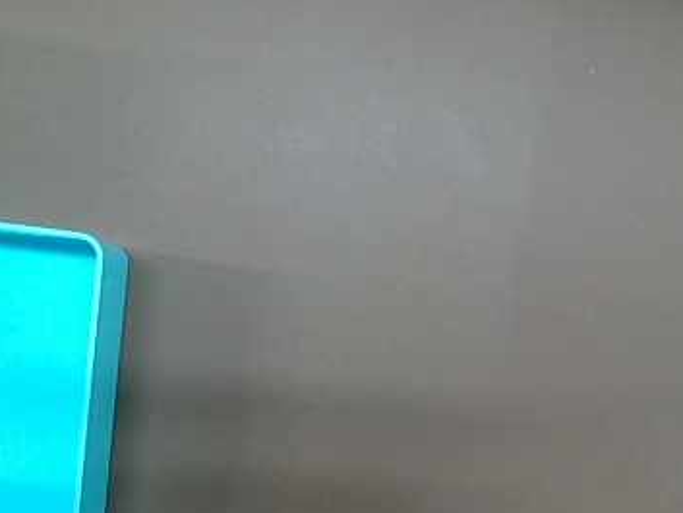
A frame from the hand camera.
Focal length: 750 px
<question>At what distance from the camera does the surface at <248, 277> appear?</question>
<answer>~0.581 metres</answer>
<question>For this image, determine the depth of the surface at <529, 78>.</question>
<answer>~0.579 metres</answer>
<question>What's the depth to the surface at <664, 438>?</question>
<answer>~0.590 metres</answer>
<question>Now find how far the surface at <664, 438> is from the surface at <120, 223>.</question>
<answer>~0.463 metres</answer>
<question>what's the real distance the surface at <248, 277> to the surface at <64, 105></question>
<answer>~0.186 metres</answer>
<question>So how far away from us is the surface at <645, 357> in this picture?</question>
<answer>~0.588 metres</answer>
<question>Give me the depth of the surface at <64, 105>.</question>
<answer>~0.575 metres</answer>
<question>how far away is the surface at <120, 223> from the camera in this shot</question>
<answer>~0.578 metres</answer>
